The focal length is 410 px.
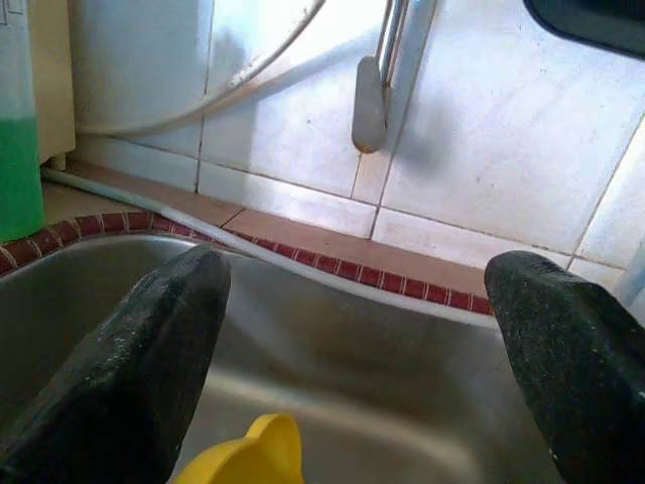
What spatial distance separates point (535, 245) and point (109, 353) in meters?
0.410

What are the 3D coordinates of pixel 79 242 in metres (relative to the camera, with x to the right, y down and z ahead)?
(-0.192, 0.003, 0.321)

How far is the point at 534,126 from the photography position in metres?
0.357

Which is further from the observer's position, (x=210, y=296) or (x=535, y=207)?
(x=535, y=207)

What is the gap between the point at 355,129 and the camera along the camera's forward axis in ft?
1.021

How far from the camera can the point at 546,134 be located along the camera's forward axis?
35.8cm

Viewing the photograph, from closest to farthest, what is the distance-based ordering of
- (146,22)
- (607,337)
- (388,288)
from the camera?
(607,337) → (388,288) → (146,22)

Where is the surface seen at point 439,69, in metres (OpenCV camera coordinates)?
(0.107, -0.150, 0.352)

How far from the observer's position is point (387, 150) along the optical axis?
1.255ft

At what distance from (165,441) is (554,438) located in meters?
0.068

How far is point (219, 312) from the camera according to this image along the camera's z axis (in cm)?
8.9

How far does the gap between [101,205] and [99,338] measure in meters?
0.333

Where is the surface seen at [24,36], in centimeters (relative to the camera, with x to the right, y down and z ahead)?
(-18.1, -12.4, 24.7)

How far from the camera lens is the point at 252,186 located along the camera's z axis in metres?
0.415

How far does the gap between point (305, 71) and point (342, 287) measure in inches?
7.94

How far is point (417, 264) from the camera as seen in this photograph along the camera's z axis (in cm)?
38.4

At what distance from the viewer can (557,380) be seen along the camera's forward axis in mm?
72

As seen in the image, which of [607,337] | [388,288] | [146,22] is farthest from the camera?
[146,22]

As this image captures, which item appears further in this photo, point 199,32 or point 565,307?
point 199,32

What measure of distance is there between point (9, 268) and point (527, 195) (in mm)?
424

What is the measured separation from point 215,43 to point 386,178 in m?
0.206

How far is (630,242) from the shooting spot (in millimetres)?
375

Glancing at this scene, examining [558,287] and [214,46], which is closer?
[558,287]
